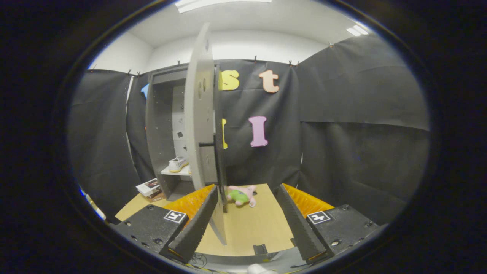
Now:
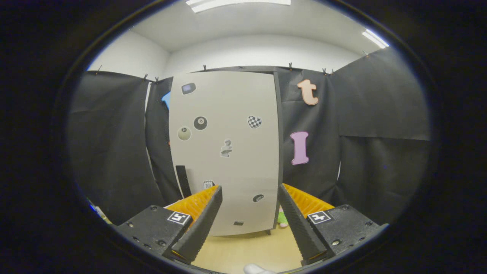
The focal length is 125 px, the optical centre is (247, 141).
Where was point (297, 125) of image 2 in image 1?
[255, 111]
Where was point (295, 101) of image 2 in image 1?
[255, 89]
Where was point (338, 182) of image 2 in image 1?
[301, 167]
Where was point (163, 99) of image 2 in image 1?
[142, 90]
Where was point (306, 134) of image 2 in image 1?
[264, 118]
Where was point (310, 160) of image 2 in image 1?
[269, 143]
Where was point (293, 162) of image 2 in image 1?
[252, 144]
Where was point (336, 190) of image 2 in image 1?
[301, 176]
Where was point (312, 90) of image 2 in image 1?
[274, 80]
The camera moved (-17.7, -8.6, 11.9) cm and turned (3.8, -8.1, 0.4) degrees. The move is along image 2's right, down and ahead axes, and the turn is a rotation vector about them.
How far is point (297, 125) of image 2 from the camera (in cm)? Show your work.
Match in image 1: (255, 111)
Lens distortion: too large to triangulate
Estimated depth ≈ 92.8 cm
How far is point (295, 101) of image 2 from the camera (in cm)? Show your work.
Match in image 1: (255, 89)
Lens distortion: too large to triangulate
Estimated depth ≈ 91.7 cm
